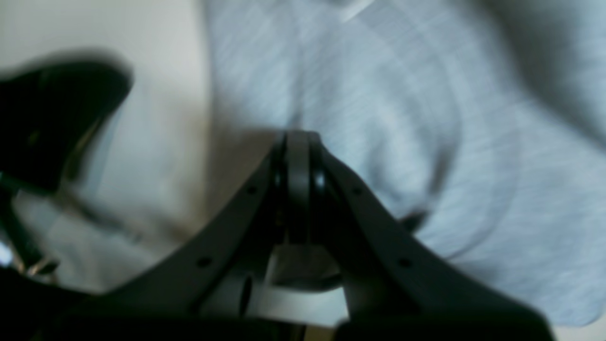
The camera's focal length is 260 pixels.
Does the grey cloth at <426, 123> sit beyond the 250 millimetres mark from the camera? no
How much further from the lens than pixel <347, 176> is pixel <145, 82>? roughly 78 millimetres
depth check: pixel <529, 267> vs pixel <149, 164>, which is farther pixel <149, 164>
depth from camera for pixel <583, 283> roughly 148 millimetres
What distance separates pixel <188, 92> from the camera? roughly 165 millimetres
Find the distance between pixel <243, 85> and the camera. roughly 158 millimetres
